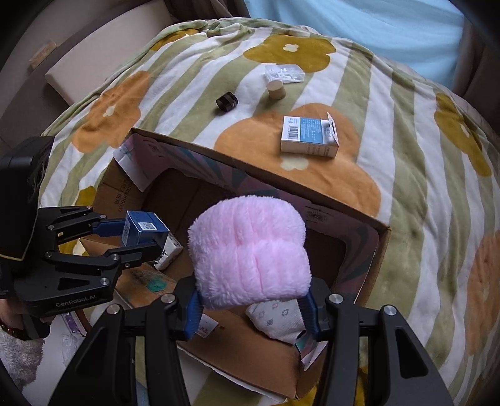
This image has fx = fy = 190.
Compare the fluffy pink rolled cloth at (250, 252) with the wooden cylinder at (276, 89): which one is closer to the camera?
the fluffy pink rolled cloth

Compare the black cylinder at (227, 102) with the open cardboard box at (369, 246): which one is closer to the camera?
the open cardboard box

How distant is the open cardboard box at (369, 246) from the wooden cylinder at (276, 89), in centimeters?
Straight line: 31.6 cm.

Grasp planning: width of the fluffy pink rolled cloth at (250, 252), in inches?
About 2.2 in across.

